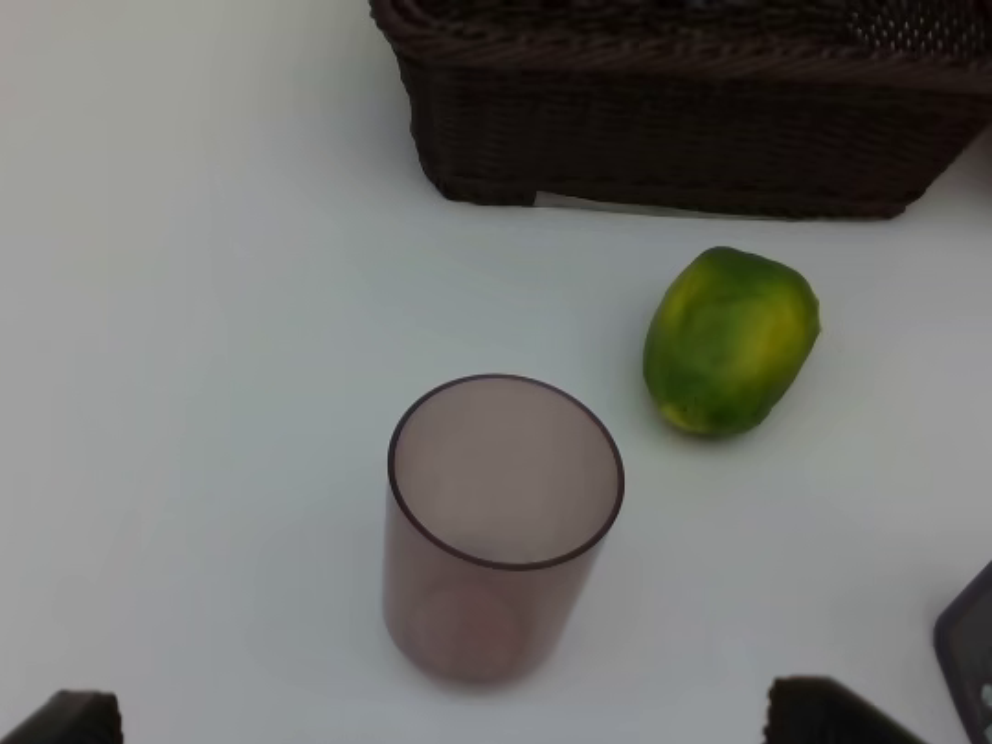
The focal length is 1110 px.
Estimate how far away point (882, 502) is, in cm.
45.6
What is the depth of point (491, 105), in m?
0.48
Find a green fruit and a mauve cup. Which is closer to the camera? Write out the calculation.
Green fruit: at (737, 322), depth: about 42.9 cm
Mauve cup: at (504, 469), depth: about 37.1 cm
Depths: 37.1 < 42.9
Closer: mauve cup
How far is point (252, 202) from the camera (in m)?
0.53
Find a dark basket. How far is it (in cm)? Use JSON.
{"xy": [790, 109], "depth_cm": 47.8}
